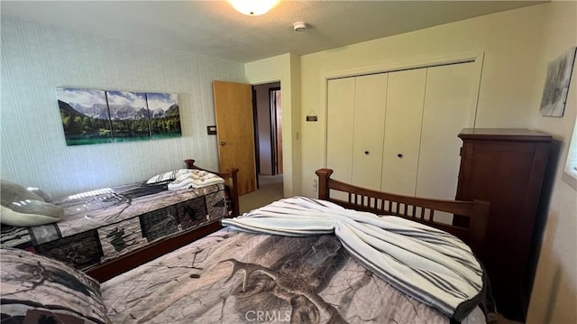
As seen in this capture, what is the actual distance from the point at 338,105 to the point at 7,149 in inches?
137

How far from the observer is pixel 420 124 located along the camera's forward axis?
8.76 feet

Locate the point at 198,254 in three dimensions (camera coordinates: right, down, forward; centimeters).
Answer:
(-47, 48, 122)

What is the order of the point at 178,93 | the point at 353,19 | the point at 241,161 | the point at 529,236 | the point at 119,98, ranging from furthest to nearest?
the point at 241,161
the point at 178,93
the point at 119,98
the point at 353,19
the point at 529,236

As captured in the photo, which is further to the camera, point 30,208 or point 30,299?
point 30,208

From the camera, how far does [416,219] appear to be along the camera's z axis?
4.83 feet

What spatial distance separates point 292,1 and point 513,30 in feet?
6.48

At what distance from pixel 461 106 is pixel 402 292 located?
7.47ft

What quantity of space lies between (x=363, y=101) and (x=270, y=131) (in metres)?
2.68

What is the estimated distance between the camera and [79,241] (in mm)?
1703

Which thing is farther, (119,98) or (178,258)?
(119,98)

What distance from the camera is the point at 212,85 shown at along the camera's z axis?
3496mm

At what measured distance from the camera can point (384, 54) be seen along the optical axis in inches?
109

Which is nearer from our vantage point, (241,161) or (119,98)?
(119,98)

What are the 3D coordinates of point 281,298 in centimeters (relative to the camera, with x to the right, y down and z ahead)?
(-3, 53, 91)

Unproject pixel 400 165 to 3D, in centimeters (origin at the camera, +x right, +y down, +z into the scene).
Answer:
(138, 4, 288)

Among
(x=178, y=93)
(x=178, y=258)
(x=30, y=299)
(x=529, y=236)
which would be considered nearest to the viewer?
(x=30, y=299)

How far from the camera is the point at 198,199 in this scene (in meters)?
2.42

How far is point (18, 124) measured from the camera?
2.12 metres

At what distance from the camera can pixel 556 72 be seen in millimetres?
1529

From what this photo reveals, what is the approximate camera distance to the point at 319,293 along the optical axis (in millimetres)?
933

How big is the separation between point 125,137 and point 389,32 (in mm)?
3235

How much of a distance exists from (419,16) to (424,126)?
1.11 m
